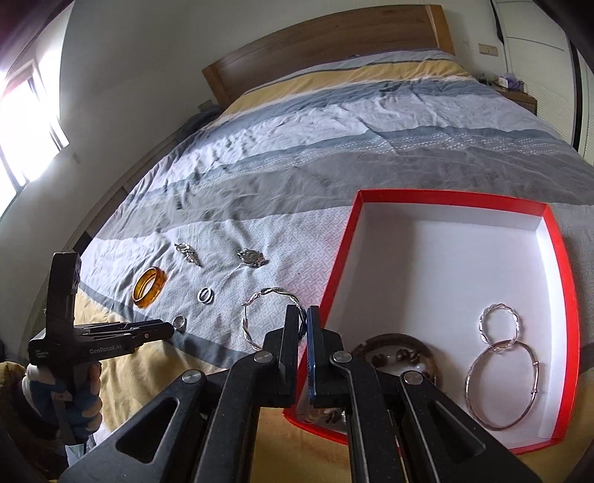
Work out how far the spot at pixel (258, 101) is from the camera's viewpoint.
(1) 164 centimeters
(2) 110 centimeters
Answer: 2
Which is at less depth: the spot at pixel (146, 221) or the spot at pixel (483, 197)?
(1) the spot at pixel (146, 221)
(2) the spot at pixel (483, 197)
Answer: 2
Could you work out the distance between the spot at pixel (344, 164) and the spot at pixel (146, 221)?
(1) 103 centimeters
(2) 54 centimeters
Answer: 2
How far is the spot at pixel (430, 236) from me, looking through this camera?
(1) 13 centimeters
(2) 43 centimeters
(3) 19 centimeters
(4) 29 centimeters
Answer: 3
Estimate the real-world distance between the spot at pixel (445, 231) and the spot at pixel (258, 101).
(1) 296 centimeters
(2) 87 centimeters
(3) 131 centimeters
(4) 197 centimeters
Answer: 3
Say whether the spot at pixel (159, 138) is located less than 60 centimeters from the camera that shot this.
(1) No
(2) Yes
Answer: 1
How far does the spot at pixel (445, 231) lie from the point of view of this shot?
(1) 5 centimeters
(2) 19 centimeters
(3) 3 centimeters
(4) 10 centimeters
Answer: 2
